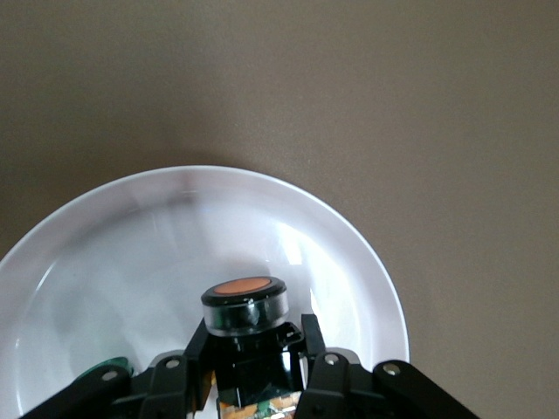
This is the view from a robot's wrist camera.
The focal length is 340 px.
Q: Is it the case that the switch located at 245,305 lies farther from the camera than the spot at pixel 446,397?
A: yes
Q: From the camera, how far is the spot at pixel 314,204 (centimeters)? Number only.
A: 15
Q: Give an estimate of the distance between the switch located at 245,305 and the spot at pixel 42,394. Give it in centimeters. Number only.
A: 9
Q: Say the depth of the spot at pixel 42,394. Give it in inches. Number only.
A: 5
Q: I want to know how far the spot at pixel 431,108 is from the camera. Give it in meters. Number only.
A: 0.17
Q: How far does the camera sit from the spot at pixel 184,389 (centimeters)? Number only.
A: 10
